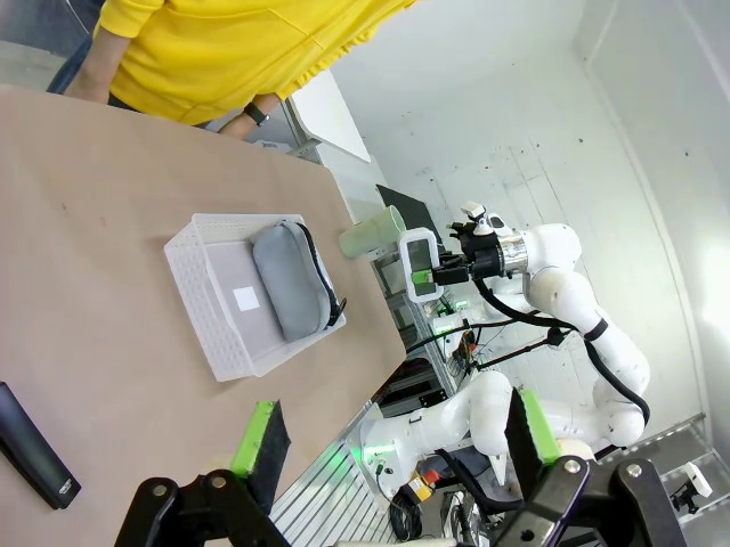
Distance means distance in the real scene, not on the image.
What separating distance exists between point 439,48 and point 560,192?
1.325 m

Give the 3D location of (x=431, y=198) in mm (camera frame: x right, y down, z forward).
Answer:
(500, -617, 3084)

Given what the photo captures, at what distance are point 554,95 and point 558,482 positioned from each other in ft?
10.863

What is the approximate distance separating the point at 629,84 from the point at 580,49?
595 millimetres

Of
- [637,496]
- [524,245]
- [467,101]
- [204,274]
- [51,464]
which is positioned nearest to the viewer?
[637,496]

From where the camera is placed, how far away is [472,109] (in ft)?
9.639

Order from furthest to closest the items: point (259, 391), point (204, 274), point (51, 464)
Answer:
point (259, 391) → point (204, 274) → point (51, 464)

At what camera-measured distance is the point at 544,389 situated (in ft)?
9.404

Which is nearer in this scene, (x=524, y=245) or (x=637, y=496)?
(x=637, y=496)

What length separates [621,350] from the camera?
0.703m

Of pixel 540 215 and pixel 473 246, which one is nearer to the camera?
pixel 473 246

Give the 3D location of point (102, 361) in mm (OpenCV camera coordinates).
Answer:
(-271, 84, 360)

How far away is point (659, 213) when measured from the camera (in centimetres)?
244.7

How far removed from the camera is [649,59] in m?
1.905

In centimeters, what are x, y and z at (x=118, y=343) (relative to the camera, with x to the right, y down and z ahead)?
(-26.6, 6.8, 38.7)

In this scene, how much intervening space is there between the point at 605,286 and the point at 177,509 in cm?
309.8

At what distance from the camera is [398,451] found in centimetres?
94.1

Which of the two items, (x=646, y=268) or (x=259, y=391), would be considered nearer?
(x=259, y=391)

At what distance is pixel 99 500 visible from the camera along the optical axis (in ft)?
0.948

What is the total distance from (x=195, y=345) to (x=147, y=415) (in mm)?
124

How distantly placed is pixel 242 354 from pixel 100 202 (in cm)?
25.6

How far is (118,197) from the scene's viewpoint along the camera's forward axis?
452 millimetres

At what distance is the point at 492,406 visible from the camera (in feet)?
2.754
